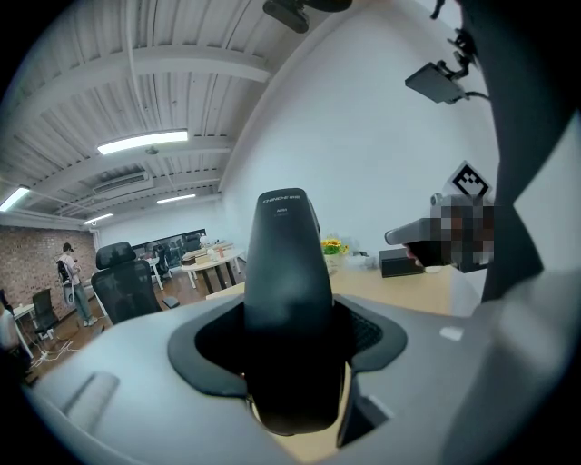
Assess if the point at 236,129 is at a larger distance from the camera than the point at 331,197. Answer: yes
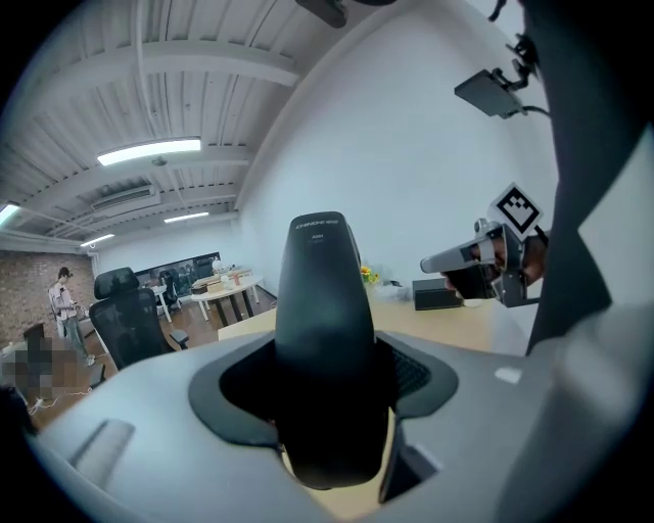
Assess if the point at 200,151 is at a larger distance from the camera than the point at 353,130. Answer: yes
